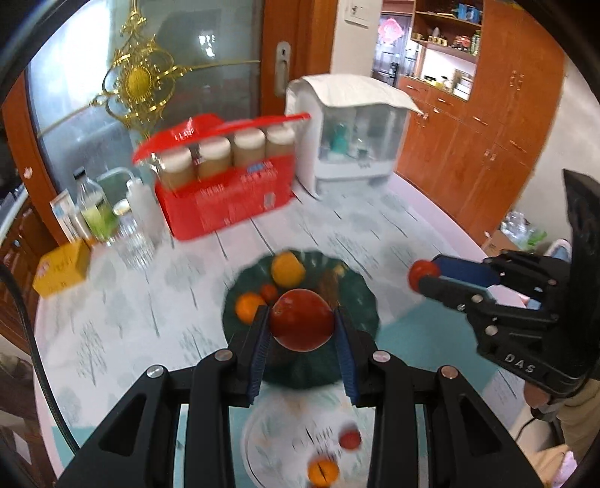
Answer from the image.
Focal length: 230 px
The camera is separated from pixel <386, 200> by 59.2 centimeters.
The distance from the camera to pixel <156, 136> comes out to 28.8 centimeters.
Measured from the camera, pixel <471, 213> is 153.7 centimeters away.
The distance from the camera to pixel <347, 67> comes out to 49.2 centimeters.
